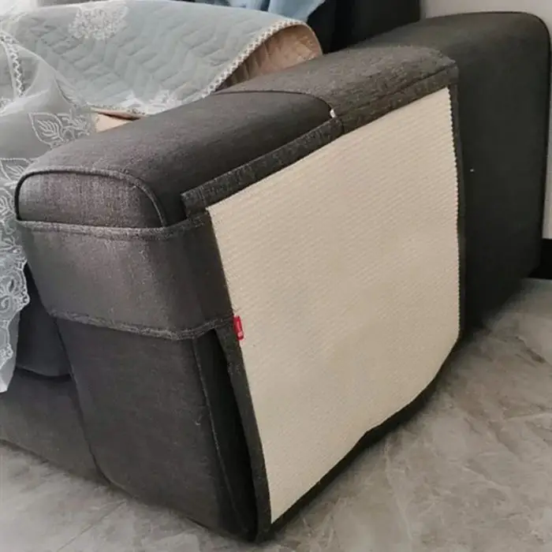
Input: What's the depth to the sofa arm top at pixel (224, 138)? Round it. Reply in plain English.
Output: The range from the camera to the sofa arm top at pixel (224, 138) is 1.5 m.
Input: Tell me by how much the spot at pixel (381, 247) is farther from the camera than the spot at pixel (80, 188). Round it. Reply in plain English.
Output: Behind the spot at pixel (80, 188), at a greater camera distance, sits the spot at pixel (381, 247), by 0.3 m.
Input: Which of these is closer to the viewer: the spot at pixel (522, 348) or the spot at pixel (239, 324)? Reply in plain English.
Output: In this photo, of the spot at pixel (522, 348) and the spot at pixel (239, 324), the one closer to the camera is the spot at pixel (239, 324).
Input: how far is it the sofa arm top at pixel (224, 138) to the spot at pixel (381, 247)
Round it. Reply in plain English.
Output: The 3D distance between the sofa arm top at pixel (224, 138) and the spot at pixel (381, 247) comes to 0.3 m.
